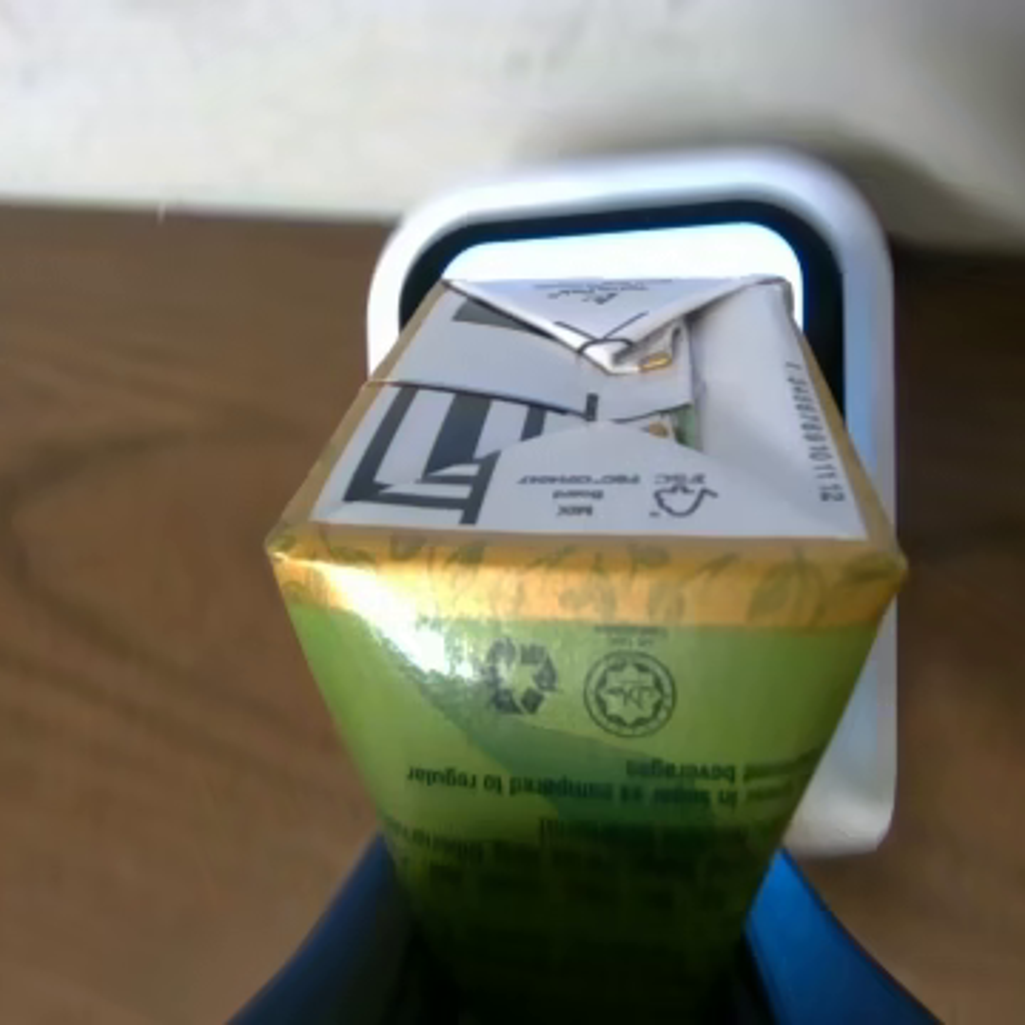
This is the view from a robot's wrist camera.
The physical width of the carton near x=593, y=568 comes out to 36mm.
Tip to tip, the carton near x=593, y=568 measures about 58mm.
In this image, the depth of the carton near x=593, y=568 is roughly 51mm.
